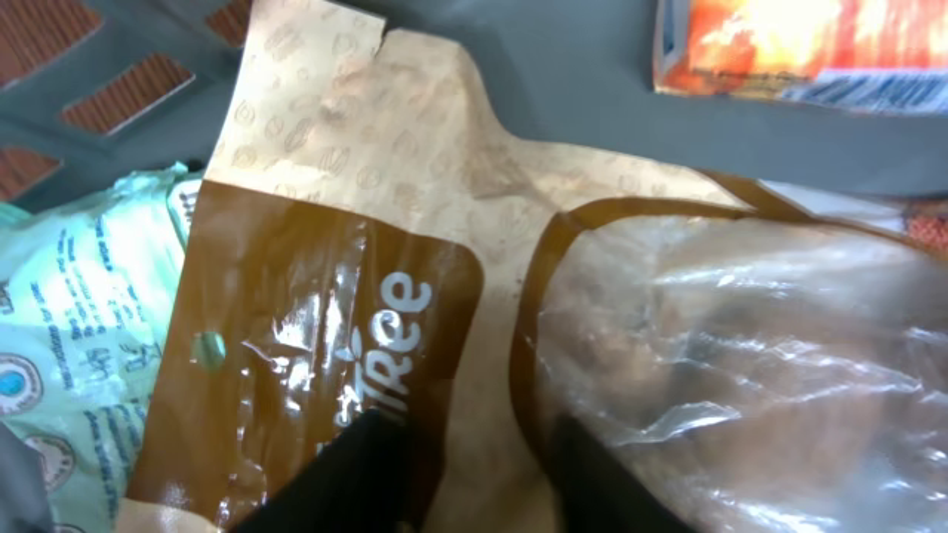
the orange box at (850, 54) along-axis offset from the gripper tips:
3.3 centimeters
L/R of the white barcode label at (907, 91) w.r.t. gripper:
right
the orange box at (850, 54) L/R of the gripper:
right
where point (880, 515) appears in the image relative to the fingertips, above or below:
below
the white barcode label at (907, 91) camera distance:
10.2 centimeters
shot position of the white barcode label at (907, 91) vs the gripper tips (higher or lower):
higher
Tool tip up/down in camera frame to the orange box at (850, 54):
up
